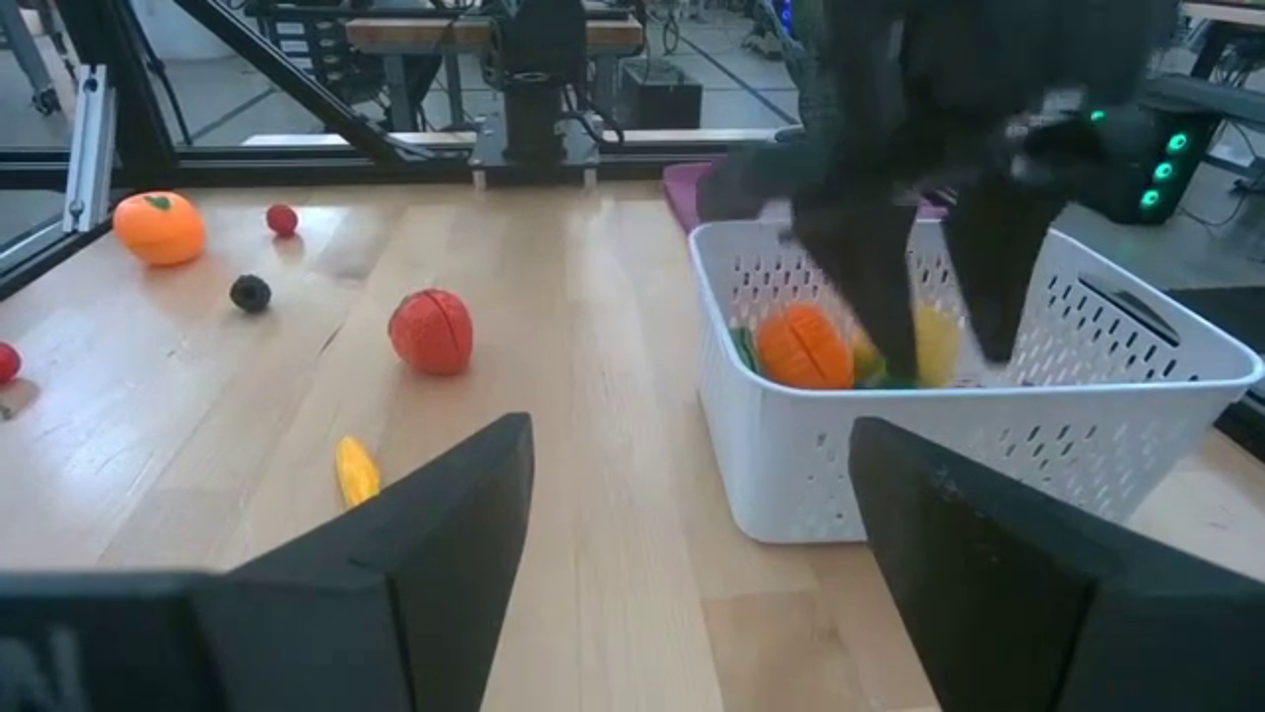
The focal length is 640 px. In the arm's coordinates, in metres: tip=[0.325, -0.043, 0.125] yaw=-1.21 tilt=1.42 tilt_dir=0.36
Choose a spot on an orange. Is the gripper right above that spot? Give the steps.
Orange: pixel (803, 345)
Spot straight below the gripper: below the image
Offset right in the image ≈ 0.076 m
Offset up in the image ≈ 0.190 m
Image right, in the arm's axes = (cos(yaw), sin(yaw)) = (cos(-1.21), sin(-1.21)) = (0.353, -0.936)
Image up, in the arm's axes = (-sin(yaw), cos(yaw)) = (0.936, 0.353)
Move = offset right × image right + offset up × image up = 0.076 × (0.353, -0.936) + 0.190 × (0.936, 0.353) = (0.205, -0.004) m
Goal = tip + move = (0.325, -0.043) + (0.205, -0.004) = (0.530, -0.047) m
Distance to move = √(0.205² + (-0.004)²) = 0.205 m
Lined up (within 0.02 m)? 0.205 ≥ 0.02, so no
